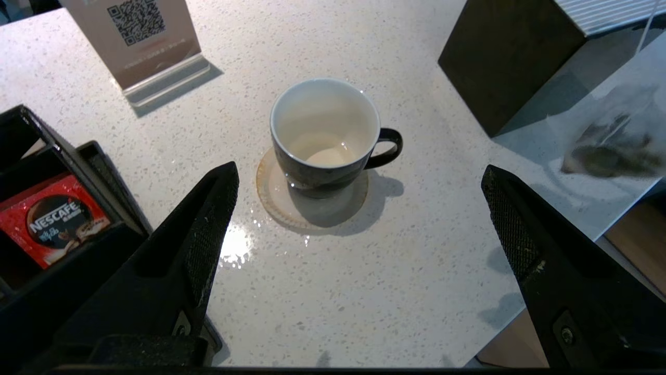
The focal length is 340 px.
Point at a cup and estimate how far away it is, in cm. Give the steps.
Location: (327, 132)
Edge pixels: (278, 161), (373, 105)
Size in the image = sqrt((373 - 278)^2 + (161 - 105)^2) = 110 px
Real size: about 9.5 cm
Depth = focal length * real size / size in the image = 340 * 9.5 / 110 = 29.4 cm
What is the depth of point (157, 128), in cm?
36.9
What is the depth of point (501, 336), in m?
0.325
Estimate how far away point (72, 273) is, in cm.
25.5
